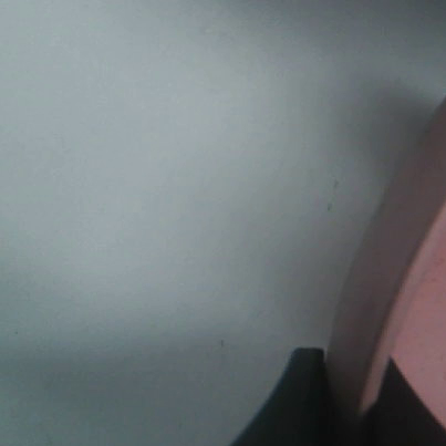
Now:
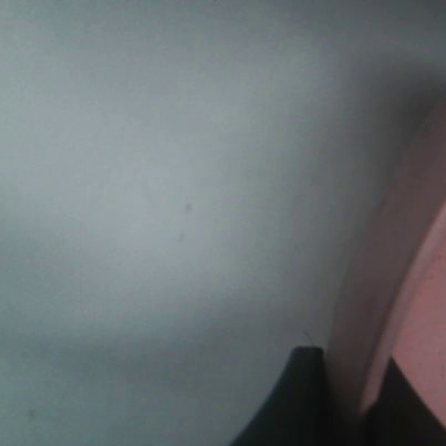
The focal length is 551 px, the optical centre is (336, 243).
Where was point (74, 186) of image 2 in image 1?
[278, 162]
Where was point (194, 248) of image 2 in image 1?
[348, 218]
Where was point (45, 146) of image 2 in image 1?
[264, 130]
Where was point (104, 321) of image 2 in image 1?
[285, 272]
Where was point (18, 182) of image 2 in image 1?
[244, 156]
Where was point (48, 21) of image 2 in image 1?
[275, 35]
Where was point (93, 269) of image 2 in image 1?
[283, 229]
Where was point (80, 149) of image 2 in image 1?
[284, 134]
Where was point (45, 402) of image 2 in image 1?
[241, 334]
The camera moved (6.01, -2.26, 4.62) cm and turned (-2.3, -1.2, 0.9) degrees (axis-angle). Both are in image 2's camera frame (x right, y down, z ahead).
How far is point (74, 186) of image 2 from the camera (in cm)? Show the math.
Same point in image 1: (278, 162)
Lens distortion: small
With the camera's turn undone = (278, 162) rotated by (2.3, 1.2, -0.9) degrees = (288, 140)
Shift in x = 288 - 74 = 214 px
Pixels from centre = 288 - 336 = -48 px
Depth = (focal length * move right - pixels from centre * move ahead) / shift = (551 * 6.01 - (-48) * 4.62) / 214 = (3311.51 - (-221.76)) / 214 = 3533.27 / 214 = 16.5 cm
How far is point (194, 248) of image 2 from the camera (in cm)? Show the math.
Same point in image 1: (348, 218)
Lens distortion: small
With the camera's turn undone = (348, 218) rotated by (2.3, 1.2, -0.9) degrees = (359, 195)
Shift in x = 359 - 194 = 165 px
Pixels from centre = 359 - 336 = 23 px
Depth = (focal length * move right - pixels from centre * move ahead) / shift = (551 * 6.01 - 23 * 4.62) / 165 = (3311.51 - 106.26) / 165 = 3205.25 / 165 = 19.4 cm
